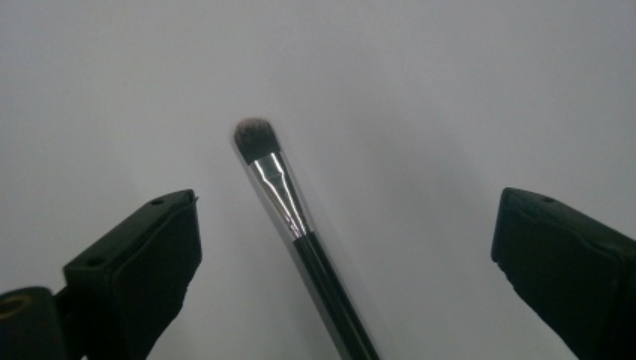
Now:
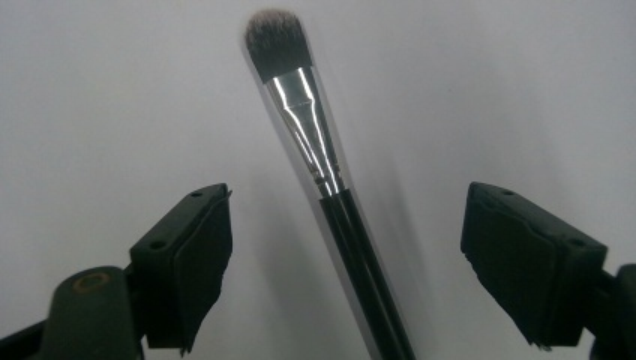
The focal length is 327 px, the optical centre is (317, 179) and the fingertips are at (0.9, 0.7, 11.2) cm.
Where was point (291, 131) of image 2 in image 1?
[270, 196]
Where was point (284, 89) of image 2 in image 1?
[262, 167]
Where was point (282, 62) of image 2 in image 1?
[260, 150]
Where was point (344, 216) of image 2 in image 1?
[312, 251]
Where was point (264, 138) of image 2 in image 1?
[251, 205]
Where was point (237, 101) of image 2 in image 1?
[229, 179]
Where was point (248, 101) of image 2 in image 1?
[237, 180]
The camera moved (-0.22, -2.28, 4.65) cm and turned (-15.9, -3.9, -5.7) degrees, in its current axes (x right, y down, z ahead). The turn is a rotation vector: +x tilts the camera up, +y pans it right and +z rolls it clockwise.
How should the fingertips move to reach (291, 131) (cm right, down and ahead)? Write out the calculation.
Match in image 1: (270, 196)
Lens distortion: small
With the camera's turn undone = (270, 196) rotated by (15.9, 3.9, 5.7) degrees = (295, 101)
Parallax in y = 101 − 131 = -30 px
Pixels from centre = 101 − 179 = -78 px
Depth = (focal length × move down − pixels from centre × move ahead) ÷ parallax = (327 × (-2.28) − (-78) × 4.65) ÷ (-30) = (-745.56 − (-362.7)) ÷ (-30) = -382.86 ÷ (-30) = 12.8 cm
Right of the camera = (x − centre x) × depth ÷ focal length = (291 − 317) × 12.8 ÷ 327 = -1.0 cm
Down from the camera = (y − centre y) × depth ÷ focal length = (131 − 179) × 12.8 ÷ 327 = -1.9 cm
Offset = (right, down, depth) − fingertips = (-1.0, -1.9, 12.8) − (0.9, 0.7, 11.2) = (-1.9, -2.6, 1.6) cm
Between the fingers? no
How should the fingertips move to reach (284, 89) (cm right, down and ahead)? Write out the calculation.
Match in image 1: (262, 167)
Lens distortion: small
With the camera's turn undone = (262, 167) rotated by (15.9, 3.9, 5.7) degrees = (289, 69)
Parallax in y = 69 − 89 = -20 px
Pixels from centre = 69 − 179 = -110 px
Depth = (focal length × move down − pixels from centre × move ahead) ÷ parallax = (327 × (-2.28) − (-110) × 4.65) ÷ (-20) = (-745.56 − (-511.5)) ÷ (-20) = -234.06 ÷ (-20) = 11.7 cm
Right of the camera = (x − centre x) × depth ÷ focal length = (284 − 317) × 11.7 ÷ 327 = -1.2 cm
Down from the camera = (y − centre y) × depth ÷ focal length = (89 − 179) × 11.7 ÷ 327 = -3.2 cm
Offset = (right, down, depth) − fingertips = (-1.2, -3.2, 11.7) − (0.9, 0.7, 11.2) = (-2.1, -3.9, 0.5) cm
Between the fingers? no
